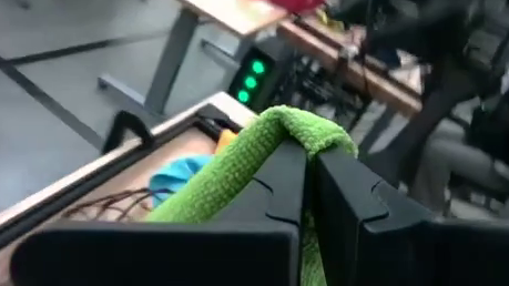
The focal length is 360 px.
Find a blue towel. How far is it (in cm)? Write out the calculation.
Pixel: (174, 175)
Edge pixels: (153, 191), (202, 155)
Size in pixels = sqrt((202 - 153)^2 + (191 - 155)^2) = 61 px
Physical size ≈ 9.9 cm
Distance from the camera = focal length * physical size / size in pixels = 360 * 9.9 / 61 = 58.4 cm
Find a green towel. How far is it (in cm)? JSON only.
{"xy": [211, 191], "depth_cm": 9.8}
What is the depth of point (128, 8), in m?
3.263
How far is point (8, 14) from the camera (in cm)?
234.2
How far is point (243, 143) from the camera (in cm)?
10.1
